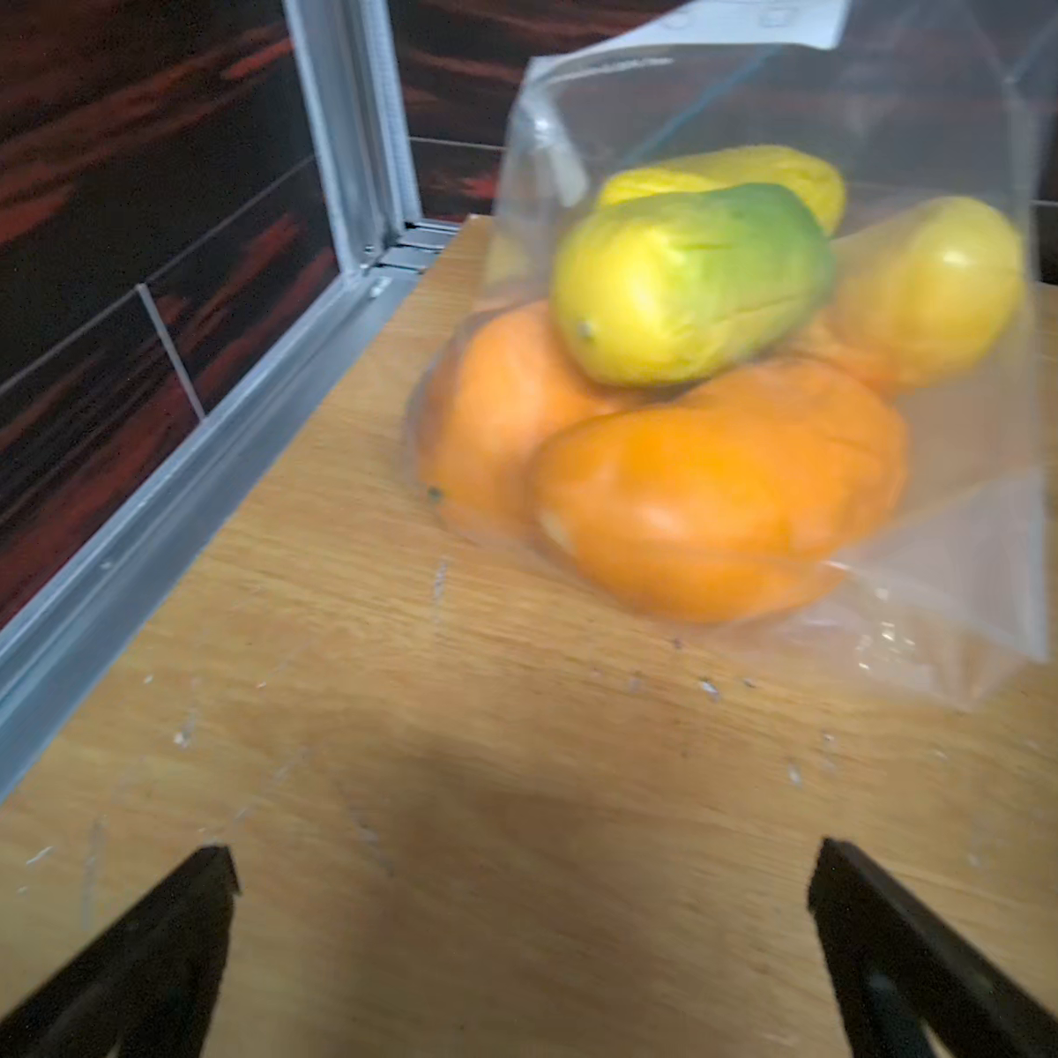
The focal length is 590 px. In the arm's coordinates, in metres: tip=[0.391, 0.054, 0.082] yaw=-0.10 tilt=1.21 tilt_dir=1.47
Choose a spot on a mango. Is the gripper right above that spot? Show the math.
Mango: pixel (689, 273)
Where the gripper would land: (515, 962)
Gap right in the picture ~ 0.043 m
Gap up in the picture ~ 0.118 m
Picture right, in the arm's axes = (cos(yaw), sin(yaw)) = (cos(-0.10), sin(-0.10)) = (0.995, -0.100)
Picture up, in the arm's axes = (-sin(yaw), cos(yaw)) = (0.100, 0.995)
Move = gap right * picture right + gap up * picture up = 0.043 * (0.995, -0.100) + 0.118 * (0.100, 0.995) = (0.055, 0.113) m
Goal = tip + move = (0.391, 0.054) + (0.055, 0.113) = (0.446, 0.167) m
Length of the move = sqrt(0.055**2 + 0.113**2) = 0.126 m
Lined up (within 0.02 m)? 0.126 >= 0.02, so no
